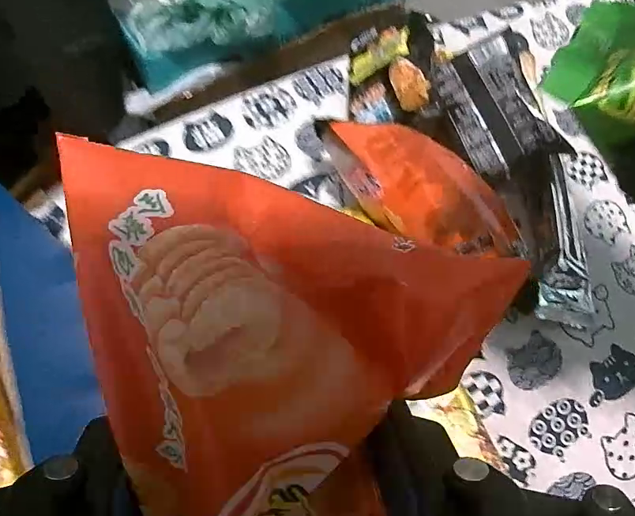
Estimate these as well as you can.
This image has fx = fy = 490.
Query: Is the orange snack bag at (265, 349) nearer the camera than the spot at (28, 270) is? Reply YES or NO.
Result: YES
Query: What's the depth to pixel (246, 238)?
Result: 8.1 cm
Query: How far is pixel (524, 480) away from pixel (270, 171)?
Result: 27.0 cm
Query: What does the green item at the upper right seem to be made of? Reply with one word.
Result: plastic
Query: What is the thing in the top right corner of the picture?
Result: It is a shiny green packet.
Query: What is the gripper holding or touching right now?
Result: a large orange snack bag
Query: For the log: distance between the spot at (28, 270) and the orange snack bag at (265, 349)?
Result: 22.6 cm
